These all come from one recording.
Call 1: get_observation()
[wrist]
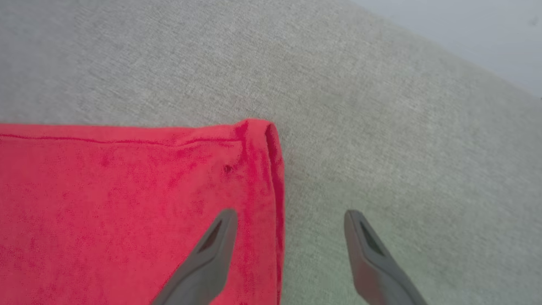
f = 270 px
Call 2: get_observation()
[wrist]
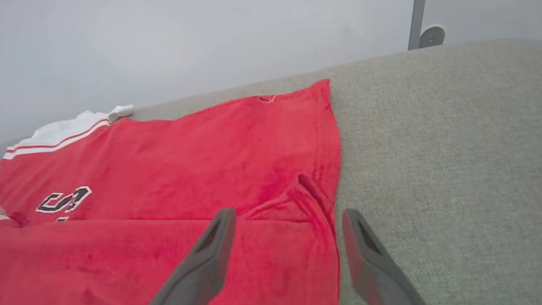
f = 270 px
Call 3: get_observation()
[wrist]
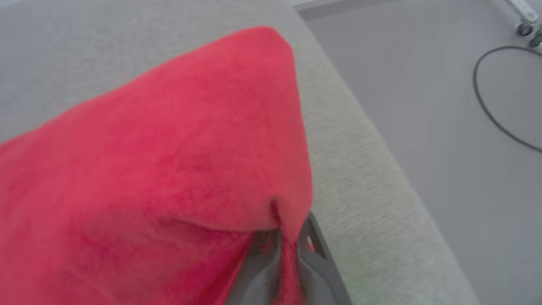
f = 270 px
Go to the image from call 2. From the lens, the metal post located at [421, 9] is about 438 millimetres away.
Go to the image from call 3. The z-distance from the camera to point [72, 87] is 232 millimetres.
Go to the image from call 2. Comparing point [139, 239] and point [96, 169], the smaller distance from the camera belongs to point [139, 239].
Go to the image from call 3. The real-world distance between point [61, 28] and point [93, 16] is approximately 31 millimetres.
